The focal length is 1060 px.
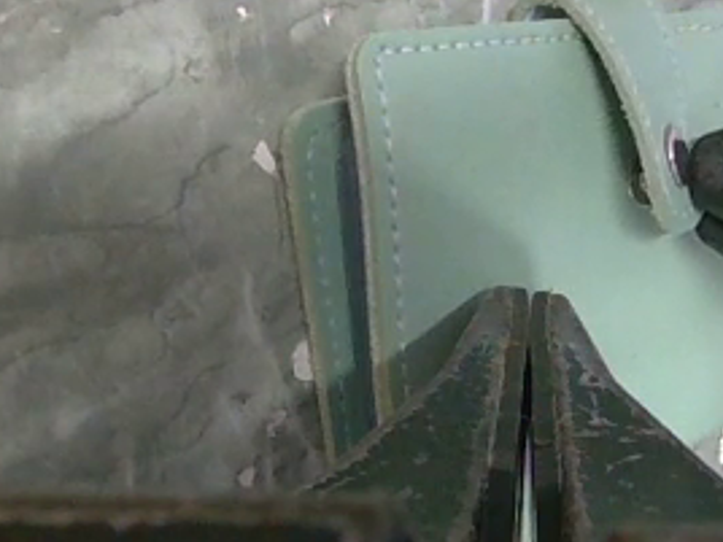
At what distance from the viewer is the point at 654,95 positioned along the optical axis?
151 millimetres

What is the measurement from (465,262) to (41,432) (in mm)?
56

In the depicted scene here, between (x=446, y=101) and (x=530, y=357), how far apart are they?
1.63 inches

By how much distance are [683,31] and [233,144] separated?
77mm

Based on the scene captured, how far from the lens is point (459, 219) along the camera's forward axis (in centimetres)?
14.4

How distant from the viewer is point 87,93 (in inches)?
5.01

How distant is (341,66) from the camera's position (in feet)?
0.48

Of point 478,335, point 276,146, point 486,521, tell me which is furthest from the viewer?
point 276,146

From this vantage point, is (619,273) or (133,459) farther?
(619,273)

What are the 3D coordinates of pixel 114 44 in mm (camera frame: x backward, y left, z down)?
(-128, 28, -27)

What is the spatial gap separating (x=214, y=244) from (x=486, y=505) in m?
0.07

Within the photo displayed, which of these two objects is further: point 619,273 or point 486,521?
point 619,273

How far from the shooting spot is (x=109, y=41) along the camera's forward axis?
0.13 meters

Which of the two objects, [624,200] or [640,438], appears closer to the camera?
[640,438]

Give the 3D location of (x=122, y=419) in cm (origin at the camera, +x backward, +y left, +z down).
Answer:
(-13.7, 2.8, 1.8)

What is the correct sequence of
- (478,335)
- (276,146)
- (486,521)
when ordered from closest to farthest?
(486,521) < (478,335) < (276,146)

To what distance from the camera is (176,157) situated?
13.5 centimetres

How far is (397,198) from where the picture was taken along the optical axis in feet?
0.46

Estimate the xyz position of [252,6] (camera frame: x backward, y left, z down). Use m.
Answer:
(-0.137, 0.014, -0.034)

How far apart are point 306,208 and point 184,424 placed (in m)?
0.03

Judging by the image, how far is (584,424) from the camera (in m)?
0.09

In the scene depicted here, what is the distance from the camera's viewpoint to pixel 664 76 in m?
0.15
